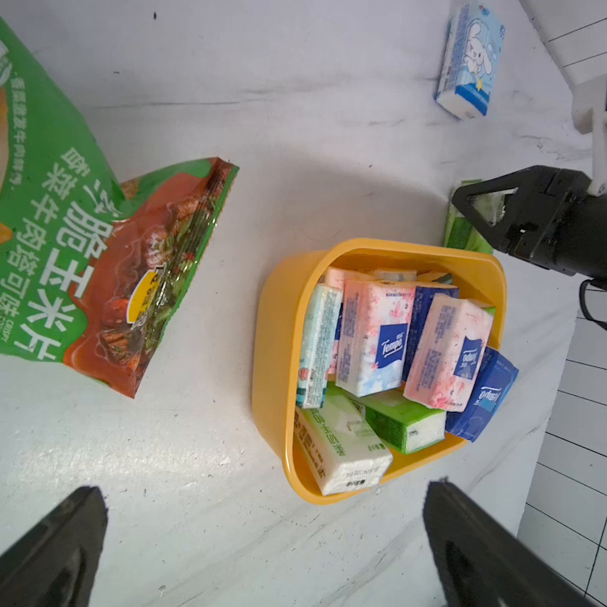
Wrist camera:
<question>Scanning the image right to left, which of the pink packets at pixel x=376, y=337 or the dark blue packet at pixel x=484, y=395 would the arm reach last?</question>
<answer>the pink packets</answer>
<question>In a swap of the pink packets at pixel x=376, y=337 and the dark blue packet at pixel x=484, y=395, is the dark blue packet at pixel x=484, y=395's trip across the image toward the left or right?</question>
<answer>left</answer>
